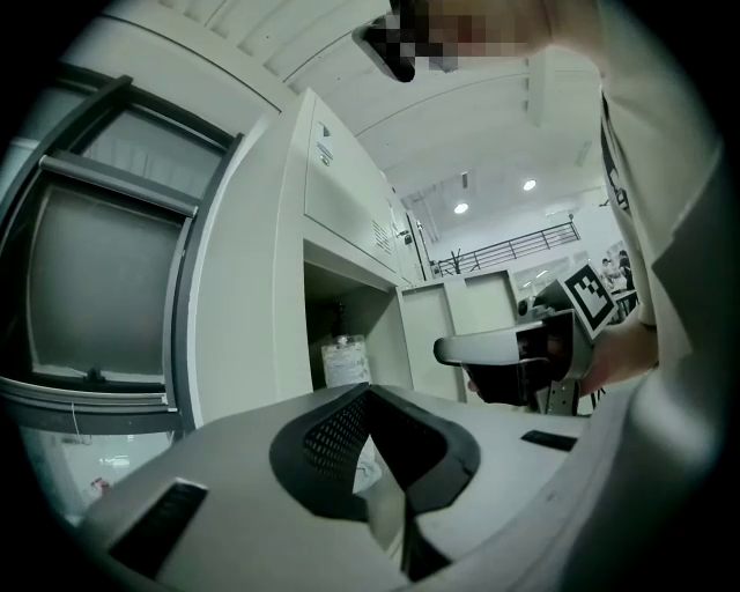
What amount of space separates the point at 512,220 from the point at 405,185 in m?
5.679

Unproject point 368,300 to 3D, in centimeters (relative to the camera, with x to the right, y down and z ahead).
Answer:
(-0.6, 1.1, 42.2)

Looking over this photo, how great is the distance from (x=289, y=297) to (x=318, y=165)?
0.208 metres

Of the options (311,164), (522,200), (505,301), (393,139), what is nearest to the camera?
(311,164)

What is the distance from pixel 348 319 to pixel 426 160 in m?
1.835

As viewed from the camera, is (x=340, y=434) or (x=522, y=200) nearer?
(x=340, y=434)

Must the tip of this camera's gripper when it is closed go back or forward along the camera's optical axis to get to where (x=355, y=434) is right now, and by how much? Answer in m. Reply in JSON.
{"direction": "back", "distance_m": 0.027}

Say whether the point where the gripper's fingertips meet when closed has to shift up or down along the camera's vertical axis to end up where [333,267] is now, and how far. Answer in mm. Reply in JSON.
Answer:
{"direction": "up", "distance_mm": 90}

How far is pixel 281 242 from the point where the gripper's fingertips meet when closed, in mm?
131

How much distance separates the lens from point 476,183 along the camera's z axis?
402.2 cm

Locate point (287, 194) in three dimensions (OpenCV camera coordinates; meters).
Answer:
(-0.083, -0.101, 0.151)

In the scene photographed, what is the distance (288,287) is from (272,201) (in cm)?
9.2

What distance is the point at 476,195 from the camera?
445.5 cm

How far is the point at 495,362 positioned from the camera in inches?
4.78

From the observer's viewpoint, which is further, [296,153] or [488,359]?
[296,153]

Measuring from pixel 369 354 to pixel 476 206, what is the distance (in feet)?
21.225

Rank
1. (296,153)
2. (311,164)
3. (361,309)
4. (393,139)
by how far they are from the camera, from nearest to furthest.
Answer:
(296,153), (311,164), (361,309), (393,139)

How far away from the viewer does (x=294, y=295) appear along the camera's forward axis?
0.135 metres

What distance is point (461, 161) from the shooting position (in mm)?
1331

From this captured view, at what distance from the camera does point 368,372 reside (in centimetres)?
25.5

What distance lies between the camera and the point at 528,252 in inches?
185.56

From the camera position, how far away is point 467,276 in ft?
1.095

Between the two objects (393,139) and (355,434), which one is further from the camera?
(393,139)

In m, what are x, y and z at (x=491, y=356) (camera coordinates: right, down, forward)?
(0.100, 0.051, 0.123)

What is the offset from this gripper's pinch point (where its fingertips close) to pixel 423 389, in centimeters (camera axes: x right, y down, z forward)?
(9.9, 13.4, 20.8)

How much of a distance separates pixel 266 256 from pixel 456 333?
0.334 metres

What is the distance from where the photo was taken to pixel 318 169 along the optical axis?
0.212 metres
